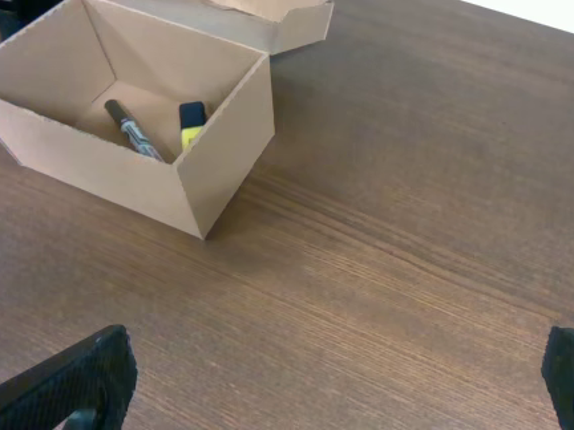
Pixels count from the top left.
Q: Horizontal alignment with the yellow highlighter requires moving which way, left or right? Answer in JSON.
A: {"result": "left"}
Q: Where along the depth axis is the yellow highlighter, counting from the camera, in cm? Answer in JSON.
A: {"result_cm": 42.5}
